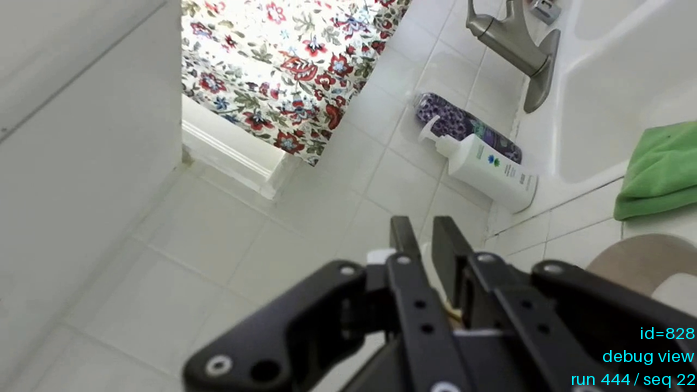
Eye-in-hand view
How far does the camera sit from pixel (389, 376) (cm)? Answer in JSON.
{"estimate_cm": 8.3}
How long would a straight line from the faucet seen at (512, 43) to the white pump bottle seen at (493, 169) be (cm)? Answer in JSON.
{"estimate_cm": 38.5}
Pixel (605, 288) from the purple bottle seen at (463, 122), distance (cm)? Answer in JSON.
{"estimate_cm": 65.4}
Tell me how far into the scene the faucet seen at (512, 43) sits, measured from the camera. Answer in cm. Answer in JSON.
{"estimate_cm": 85.6}
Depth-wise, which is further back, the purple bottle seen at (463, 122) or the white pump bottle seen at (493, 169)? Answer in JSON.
{"estimate": "purple bottle"}
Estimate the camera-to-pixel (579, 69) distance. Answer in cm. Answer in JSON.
{"estimate_cm": 78.5}
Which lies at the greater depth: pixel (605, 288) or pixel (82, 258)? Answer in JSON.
{"estimate": "pixel (82, 258)"}
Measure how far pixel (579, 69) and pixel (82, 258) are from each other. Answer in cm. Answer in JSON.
{"estimate_cm": 87.3}
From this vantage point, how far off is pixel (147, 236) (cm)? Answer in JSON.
{"estimate_cm": 49.4}
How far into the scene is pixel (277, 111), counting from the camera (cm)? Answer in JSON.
{"estimate_cm": 59.5}
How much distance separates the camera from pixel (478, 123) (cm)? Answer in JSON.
{"estimate_cm": 75.1}
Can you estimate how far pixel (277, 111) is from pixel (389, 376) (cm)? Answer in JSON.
{"estimate_cm": 55.0}
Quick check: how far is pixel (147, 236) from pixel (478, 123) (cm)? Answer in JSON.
{"estimate_cm": 58.7}
